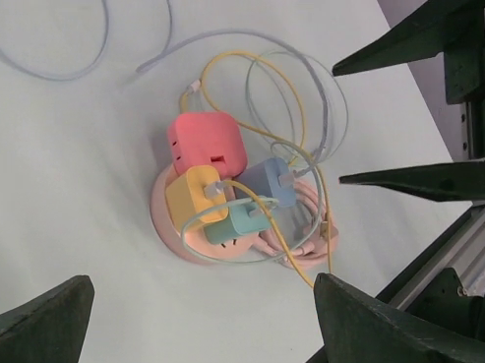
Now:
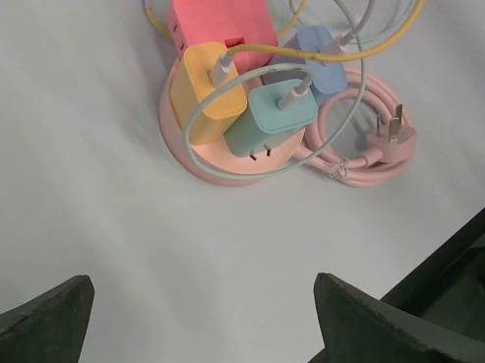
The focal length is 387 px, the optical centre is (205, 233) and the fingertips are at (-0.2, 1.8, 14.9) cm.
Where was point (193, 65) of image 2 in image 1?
[192, 180]
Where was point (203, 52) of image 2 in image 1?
[201, 173]
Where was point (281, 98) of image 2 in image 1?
[252, 210]
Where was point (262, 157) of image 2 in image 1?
[229, 246]
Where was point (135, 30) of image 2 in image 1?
[136, 134]
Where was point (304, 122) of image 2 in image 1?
[265, 228]
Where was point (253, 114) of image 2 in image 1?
[231, 220]
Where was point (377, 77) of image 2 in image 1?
[312, 187]
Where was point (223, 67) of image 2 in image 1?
[217, 189]
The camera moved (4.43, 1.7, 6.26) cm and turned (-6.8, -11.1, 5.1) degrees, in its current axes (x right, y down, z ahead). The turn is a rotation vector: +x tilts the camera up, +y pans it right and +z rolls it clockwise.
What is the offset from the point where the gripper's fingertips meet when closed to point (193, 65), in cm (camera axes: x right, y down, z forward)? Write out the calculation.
Match in image 1: (192, 180)
Lens distortion: small
Without the rotation = (192, 180) rotated by (6.8, 11.1, -5.1) degrees = (261, 129)
Disparity in x = 261 - 193 = 68 px
Pixels from centre = 261 - 205 = 56 px
Depth = (focal length × move right - pixels from centre × move ahead) / disparity = (387 × 4.43 - 56 × 6.26) / 68 = (1714.41 - 350.56) / 68 = 1363.85 / 68 = 20.1 cm
Right of the camera = (x - centre x) × depth / focal length = (193 - 205) × 20.1 / 387 = -0.6 cm
Down from the camera = (y - centre y) × depth / focal length = (65 - 233) × 20.1 / 387 = -8.7 cm
Offset = (right, down, depth) - fingertips = (-0.6, -8.7, 20.1) - (-0.2, 1.8, 14.9) = (-0.4, -10.5, 5.2) cm
If I closed now, would that point be between the fingertips? no
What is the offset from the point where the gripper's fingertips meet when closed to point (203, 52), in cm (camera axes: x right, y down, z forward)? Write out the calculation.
Match in image 1: (201, 173)
Lens distortion: small
Without the rotation = (201, 173) rotated by (6.8, 11.1, -5.1) degrees = (270, 121)
Disparity in y = 121 - 52 = 69 px
Pixels from centre = 121 - 233 = -112 px
Depth = (focal length × move down - pixels from centre × move ahead) / disparity = (387 × 1.7 - (-112) × 6.26) / 69 = (657.9 - (-701.12)) / 69 = 1359.02 / 69 = 19.7 cm
Right of the camera = (x - centre x) × depth / focal length = (203 - 205) × 19.7 / 387 = -0.1 cm
Down from the camera = (y - centre y) × depth / focal length = (52 - 233) × 19.7 / 387 = -9.2 cm
Offset = (right, down, depth) - fingertips = (-0.1, -9.2, 19.7) - (-0.2, 1.8, 14.9) = (0.1, -11.0, 4.8) cm
If I closed now, would that point be between the fingertips? no
